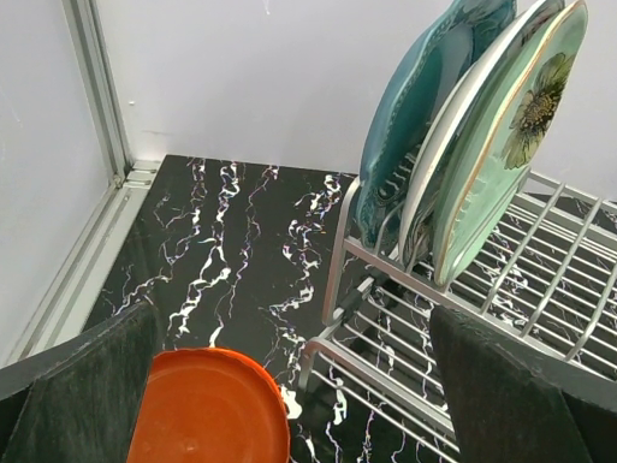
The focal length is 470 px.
**Question:** Tell me whether the mint-green plate at <537, 93> is left or right of the end effector. Format: JSON
**Answer:** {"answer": "right"}

**Question:** Would the mint-green plate at <537, 93> remain out ahead of the end effector after it moves 49 cm forward? Format: JSON
**Answer:** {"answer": false}

